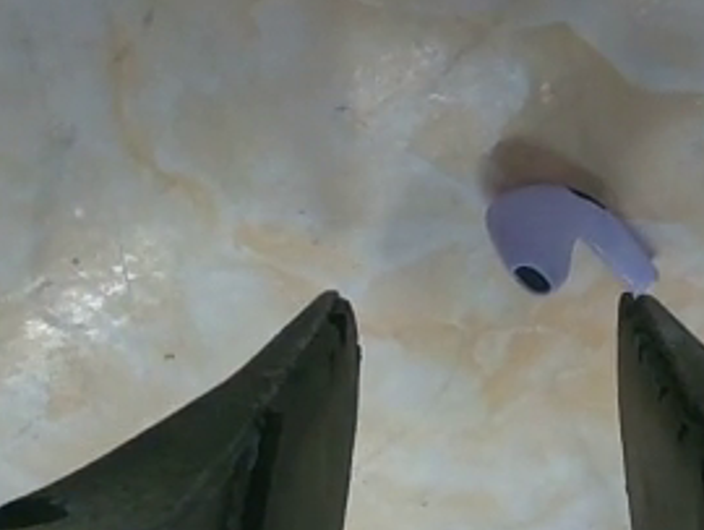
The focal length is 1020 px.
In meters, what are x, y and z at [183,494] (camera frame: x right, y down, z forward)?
(-0.012, 0.017, 0.080)

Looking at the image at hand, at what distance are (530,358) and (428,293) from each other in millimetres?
24

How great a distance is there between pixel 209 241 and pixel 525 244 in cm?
4.9

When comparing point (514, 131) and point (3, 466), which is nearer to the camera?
point (514, 131)

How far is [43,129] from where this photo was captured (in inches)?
5.87

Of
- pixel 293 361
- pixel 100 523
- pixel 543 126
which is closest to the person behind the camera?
pixel 100 523

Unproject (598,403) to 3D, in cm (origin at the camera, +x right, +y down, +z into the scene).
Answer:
(4.6, 2.6, 18.8)

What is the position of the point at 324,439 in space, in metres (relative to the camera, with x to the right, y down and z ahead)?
(-0.003, 0.020, 0.122)

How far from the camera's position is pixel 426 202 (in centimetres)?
15.6

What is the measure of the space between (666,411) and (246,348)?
0.297 ft

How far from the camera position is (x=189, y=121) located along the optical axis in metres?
0.15

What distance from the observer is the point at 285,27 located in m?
0.14

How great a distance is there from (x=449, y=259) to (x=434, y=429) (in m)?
0.04

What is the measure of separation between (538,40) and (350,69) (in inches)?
1.03

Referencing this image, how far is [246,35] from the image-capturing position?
138mm

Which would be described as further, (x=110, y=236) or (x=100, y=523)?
(x=110, y=236)

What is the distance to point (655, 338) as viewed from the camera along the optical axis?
11.7 centimetres

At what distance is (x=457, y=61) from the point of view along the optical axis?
0.14 metres

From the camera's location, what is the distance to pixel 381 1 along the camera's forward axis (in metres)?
0.13

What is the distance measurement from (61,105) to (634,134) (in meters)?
0.08

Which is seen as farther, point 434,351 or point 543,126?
point 434,351

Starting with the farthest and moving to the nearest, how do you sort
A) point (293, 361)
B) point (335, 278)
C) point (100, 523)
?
point (335, 278)
point (293, 361)
point (100, 523)

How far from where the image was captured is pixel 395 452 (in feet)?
0.65
